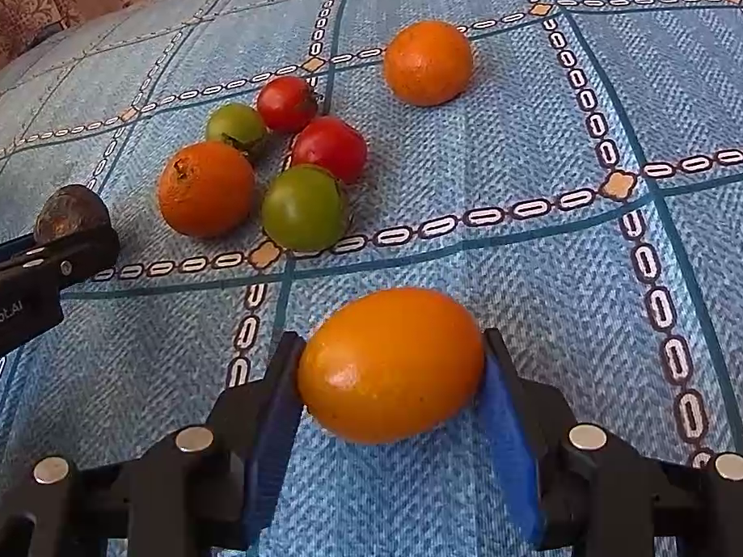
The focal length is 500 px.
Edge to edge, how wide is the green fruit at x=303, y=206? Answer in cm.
I'd put it at 2.9 centimeters.
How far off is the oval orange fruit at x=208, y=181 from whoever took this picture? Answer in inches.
Somewhere near 6.7 inches.
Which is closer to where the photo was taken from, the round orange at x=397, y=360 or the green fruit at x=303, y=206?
The round orange is in front.
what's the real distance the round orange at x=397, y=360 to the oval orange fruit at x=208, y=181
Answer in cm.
My estimate is 10.6 centimeters.
